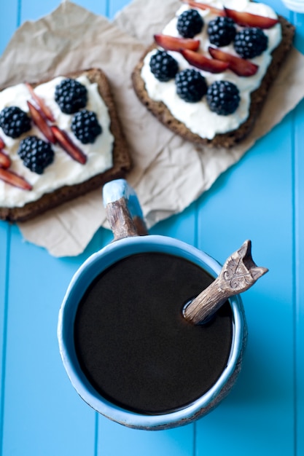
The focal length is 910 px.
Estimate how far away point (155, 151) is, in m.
0.570
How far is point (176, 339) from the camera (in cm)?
45.8
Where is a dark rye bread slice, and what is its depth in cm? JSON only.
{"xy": [254, 97], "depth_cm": 56.3}
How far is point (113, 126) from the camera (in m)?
0.568
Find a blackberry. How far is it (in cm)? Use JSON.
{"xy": [36, 154], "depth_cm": 54.5}
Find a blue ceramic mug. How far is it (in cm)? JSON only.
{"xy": [106, 262], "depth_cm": 46.3}
